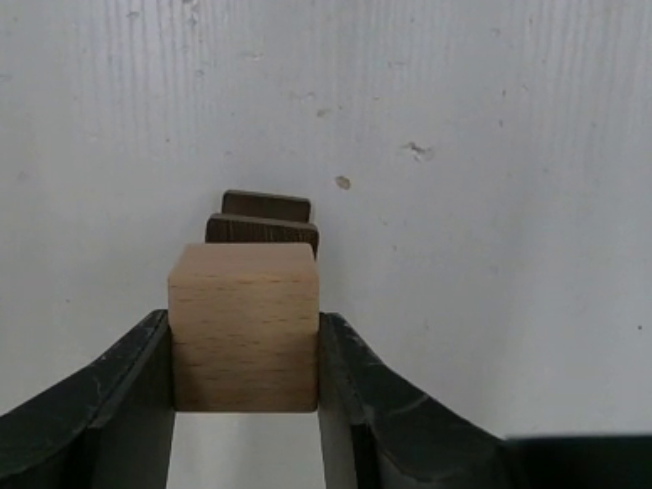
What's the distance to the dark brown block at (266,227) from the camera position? 0.186 m.
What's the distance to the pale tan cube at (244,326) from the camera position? 0.133 m.
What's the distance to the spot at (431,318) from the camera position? 0.241 m.
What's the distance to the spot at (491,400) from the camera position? 0.249 m.
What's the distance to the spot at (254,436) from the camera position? 0.246 m.
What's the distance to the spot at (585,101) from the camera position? 0.228 m.
